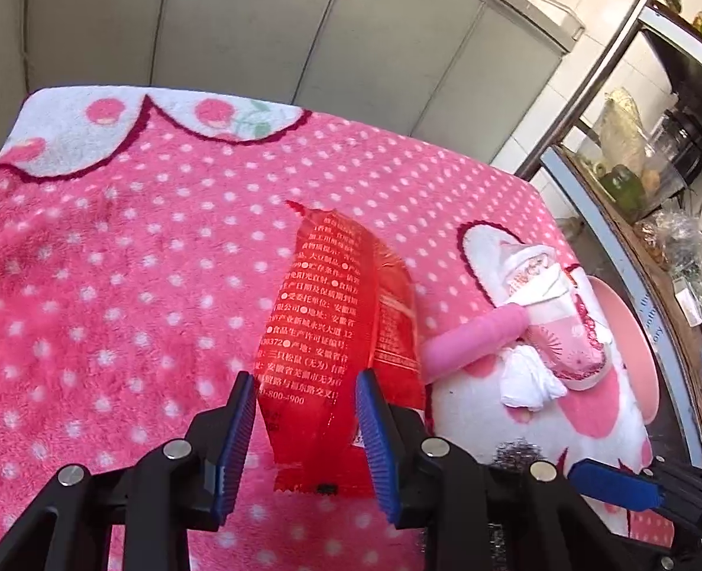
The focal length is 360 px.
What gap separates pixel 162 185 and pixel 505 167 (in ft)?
4.239

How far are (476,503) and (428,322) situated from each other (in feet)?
0.493

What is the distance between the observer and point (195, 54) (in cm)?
71.2

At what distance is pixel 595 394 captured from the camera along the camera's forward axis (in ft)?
0.799

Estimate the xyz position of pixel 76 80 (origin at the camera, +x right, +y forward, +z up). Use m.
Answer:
(-0.682, 0.627, 0.540)

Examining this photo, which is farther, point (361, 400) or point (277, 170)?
point (277, 170)

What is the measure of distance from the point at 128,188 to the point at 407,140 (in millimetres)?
238

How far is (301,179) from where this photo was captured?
0.233 meters

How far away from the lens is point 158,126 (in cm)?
20.4

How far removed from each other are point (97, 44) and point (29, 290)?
0.884 meters

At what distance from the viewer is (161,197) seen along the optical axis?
0.178 m

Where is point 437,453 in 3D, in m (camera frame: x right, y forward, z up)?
(0.021, 0.078, -0.039)

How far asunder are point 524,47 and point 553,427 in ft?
3.735

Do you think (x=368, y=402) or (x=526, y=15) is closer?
(x=368, y=402)

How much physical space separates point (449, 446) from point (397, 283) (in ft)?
0.297

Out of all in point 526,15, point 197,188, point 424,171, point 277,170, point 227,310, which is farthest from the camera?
point 526,15

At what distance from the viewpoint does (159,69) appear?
71.1 centimetres

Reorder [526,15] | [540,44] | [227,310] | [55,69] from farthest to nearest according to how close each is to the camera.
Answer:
[540,44]
[526,15]
[55,69]
[227,310]

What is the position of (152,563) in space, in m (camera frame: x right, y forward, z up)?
(-0.031, 0.040, -0.046)

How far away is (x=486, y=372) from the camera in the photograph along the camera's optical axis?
20.6 cm

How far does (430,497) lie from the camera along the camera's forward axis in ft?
0.227

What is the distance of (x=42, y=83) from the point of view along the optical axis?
1.905ft

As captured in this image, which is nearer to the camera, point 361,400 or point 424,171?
point 361,400
